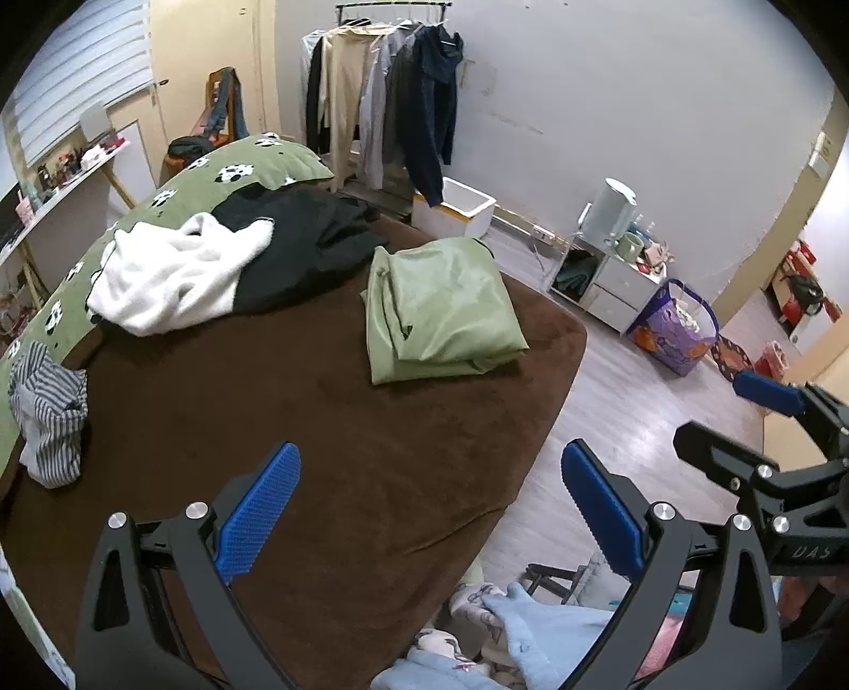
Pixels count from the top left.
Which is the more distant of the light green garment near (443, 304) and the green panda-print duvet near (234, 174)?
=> The farther one is the green panda-print duvet.
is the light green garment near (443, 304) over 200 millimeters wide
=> Yes
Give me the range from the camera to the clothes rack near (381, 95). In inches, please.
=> Maybe 39.0 inches.
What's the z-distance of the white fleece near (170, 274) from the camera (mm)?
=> Estimated at 541 millimeters.
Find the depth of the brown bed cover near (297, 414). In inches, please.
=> About 21.4 inches.
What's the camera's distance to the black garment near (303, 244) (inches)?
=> The black garment near (303, 244) sits about 27.2 inches away.
